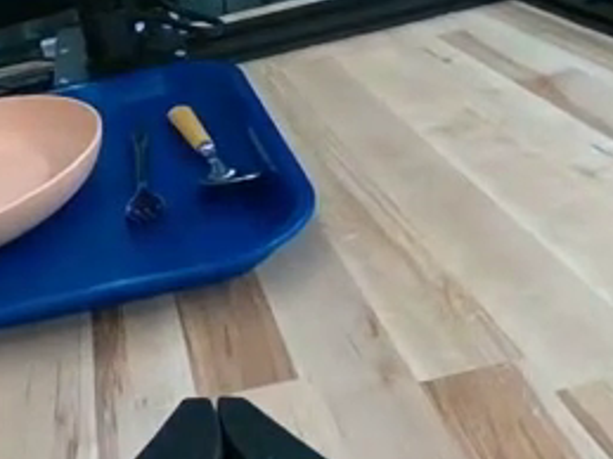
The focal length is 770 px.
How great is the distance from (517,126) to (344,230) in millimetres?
156

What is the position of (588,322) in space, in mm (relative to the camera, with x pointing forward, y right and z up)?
(347, 115, -40)

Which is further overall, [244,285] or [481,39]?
[481,39]

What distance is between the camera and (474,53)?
0.660 meters

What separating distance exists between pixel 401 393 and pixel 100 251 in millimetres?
206

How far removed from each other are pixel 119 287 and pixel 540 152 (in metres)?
0.267

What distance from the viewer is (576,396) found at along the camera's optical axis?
309mm

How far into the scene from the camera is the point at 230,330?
0.365 metres

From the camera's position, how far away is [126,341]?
1.188 ft

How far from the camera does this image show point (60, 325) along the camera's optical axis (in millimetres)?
379

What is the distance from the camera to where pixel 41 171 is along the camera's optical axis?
52.9 centimetres

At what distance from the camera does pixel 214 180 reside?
0.490m

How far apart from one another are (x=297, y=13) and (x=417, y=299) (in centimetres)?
49.4

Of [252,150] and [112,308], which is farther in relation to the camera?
[252,150]

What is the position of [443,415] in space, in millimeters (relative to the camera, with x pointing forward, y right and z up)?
(304, 51, -71)

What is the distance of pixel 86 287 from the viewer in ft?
1.208

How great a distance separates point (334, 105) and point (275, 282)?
24.2 centimetres

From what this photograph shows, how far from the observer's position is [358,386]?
323 millimetres

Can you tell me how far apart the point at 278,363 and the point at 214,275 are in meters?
0.062

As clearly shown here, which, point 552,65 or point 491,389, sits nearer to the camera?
point 491,389

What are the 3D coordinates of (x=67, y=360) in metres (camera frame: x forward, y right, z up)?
(0.352, -0.114, -0.063)

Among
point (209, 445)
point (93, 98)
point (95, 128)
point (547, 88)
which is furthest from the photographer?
point (93, 98)

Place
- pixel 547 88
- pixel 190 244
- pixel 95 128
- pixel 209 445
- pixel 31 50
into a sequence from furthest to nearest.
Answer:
pixel 31 50, pixel 547 88, pixel 95 128, pixel 190 244, pixel 209 445
